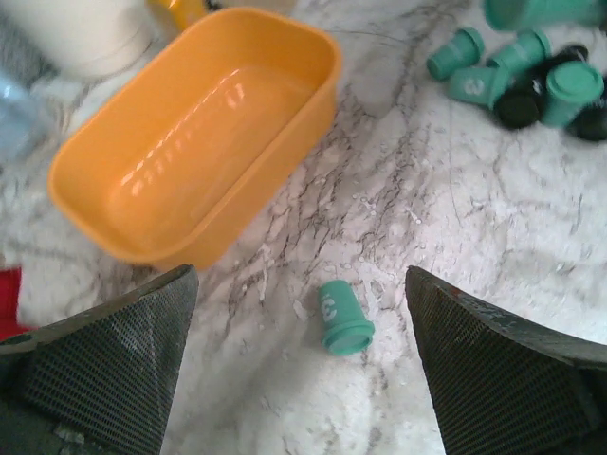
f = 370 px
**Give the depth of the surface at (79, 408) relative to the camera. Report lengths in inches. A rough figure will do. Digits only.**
3

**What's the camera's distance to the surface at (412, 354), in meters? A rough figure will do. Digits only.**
0.25

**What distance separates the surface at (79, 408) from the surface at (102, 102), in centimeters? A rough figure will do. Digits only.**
43

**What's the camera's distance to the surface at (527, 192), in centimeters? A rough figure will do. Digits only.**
29

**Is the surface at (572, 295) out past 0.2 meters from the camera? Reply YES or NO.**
YES

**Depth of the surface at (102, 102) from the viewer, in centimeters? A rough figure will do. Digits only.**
42

